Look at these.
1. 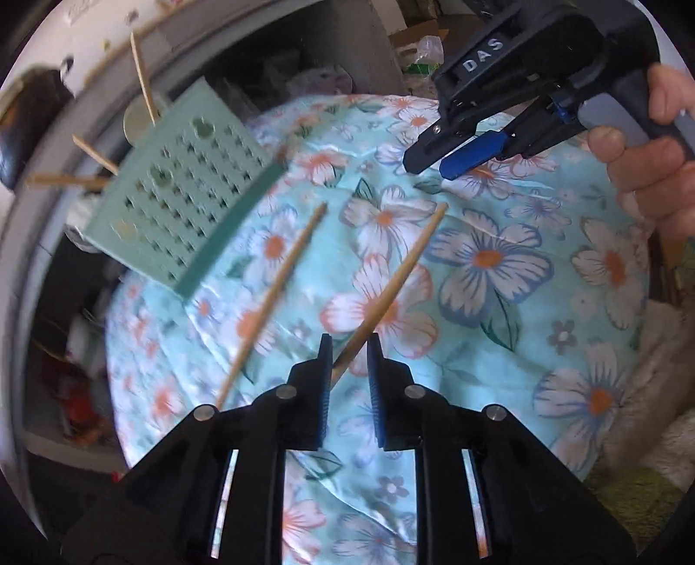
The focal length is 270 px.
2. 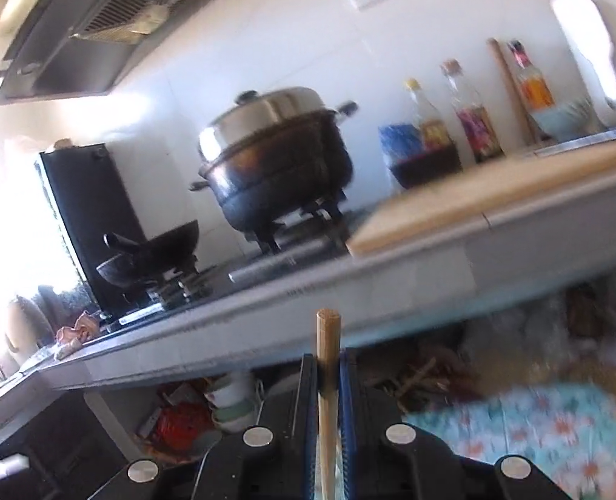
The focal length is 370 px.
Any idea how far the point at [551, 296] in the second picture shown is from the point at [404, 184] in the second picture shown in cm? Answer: around 36.0 centimetres
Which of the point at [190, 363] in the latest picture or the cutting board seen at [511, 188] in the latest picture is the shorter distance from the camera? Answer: the cutting board seen at [511, 188] in the latest picture
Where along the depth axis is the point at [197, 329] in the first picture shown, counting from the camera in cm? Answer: around 21.0 centimetres
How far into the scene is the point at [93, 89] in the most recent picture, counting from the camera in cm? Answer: around 109.7 centimetres
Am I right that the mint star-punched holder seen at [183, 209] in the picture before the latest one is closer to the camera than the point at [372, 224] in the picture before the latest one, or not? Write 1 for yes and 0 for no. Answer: 0
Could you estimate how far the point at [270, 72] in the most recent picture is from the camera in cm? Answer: around 95.0 centimetres
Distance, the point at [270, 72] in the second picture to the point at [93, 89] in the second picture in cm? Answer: around 69.1 centimetres
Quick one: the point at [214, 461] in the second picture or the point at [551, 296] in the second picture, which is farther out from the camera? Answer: the point at [551, 296] in the second picture
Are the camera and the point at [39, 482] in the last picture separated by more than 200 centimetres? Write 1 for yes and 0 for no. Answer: 0
